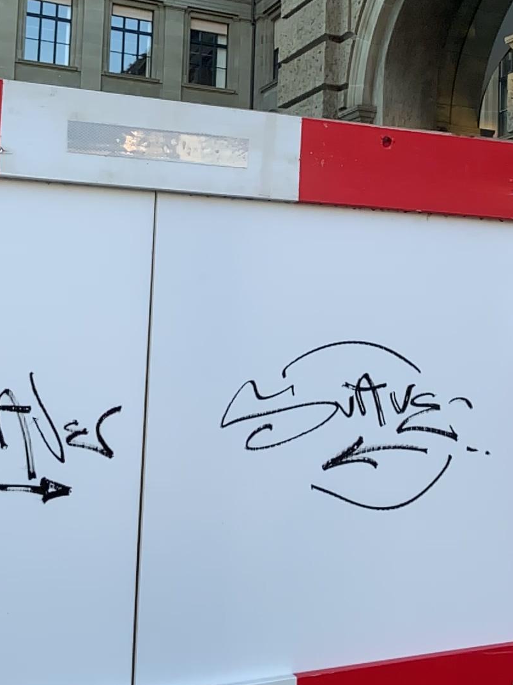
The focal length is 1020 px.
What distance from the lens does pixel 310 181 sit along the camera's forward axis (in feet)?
5.72

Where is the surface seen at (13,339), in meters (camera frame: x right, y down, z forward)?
(-0.37, -0.01, 1.61)

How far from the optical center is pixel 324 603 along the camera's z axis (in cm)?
184

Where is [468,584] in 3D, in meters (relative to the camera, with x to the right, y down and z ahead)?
(0.39, 0.44, 1.88)

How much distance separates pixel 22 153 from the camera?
157 cm

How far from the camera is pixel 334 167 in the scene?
176 centimetres

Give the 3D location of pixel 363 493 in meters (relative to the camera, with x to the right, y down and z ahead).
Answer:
(0.19, 0.27, 1.84)

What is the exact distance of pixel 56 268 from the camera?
5.34ft

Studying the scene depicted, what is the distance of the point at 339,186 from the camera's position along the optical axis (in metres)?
1.76

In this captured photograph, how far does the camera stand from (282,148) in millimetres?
1726

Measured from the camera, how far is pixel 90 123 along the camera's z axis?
160 centimetres

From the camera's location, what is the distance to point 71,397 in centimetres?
166
